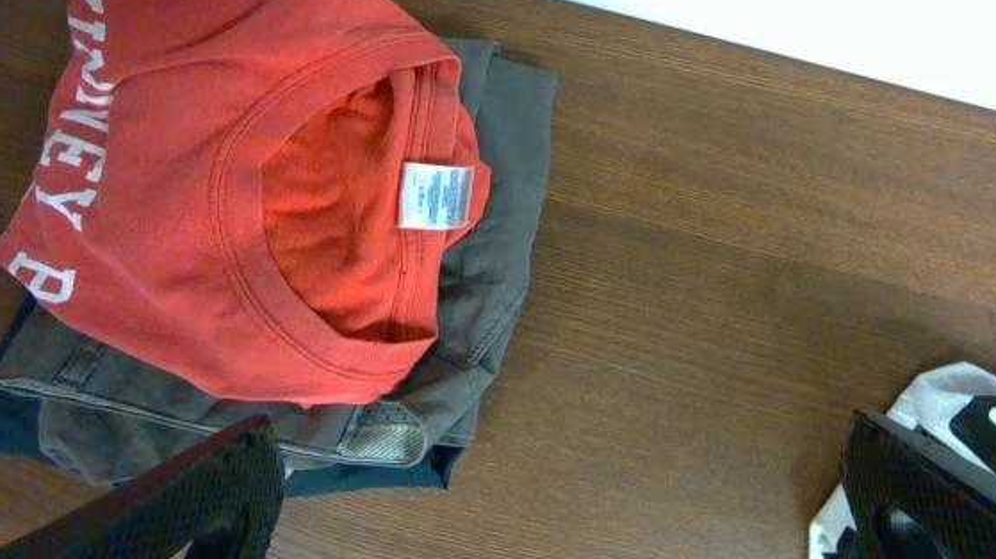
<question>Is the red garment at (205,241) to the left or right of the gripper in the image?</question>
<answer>left</answer>
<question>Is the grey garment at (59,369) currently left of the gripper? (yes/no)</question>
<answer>yes</answer>
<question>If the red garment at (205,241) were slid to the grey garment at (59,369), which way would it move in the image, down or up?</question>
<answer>down</answer>
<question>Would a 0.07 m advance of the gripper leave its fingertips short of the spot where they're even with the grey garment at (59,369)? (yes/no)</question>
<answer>yes</answer>
